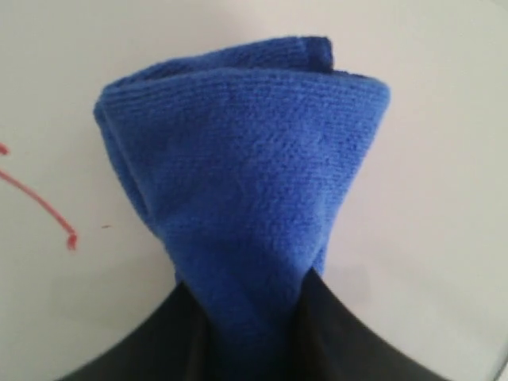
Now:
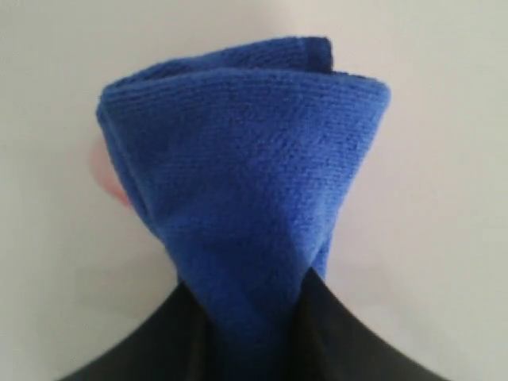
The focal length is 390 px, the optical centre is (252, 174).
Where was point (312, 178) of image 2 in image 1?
moved
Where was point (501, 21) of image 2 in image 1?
out of view
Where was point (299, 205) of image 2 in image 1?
moved
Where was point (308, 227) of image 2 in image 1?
moved
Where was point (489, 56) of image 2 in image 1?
out of view
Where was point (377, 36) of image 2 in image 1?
out of view
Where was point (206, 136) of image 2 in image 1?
moved
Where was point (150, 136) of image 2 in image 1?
moved
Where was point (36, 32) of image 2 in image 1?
out of view
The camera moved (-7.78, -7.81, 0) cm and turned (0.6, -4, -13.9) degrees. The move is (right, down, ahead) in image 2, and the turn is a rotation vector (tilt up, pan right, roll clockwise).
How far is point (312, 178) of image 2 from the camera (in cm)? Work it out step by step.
Match in image 1: it moved, so can't triangulate
Depth ≈ 8.4 cm
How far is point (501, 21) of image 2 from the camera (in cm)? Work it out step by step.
Match in image 1: out of view, so can't triangulate
Depth ≈ 14.0 cm
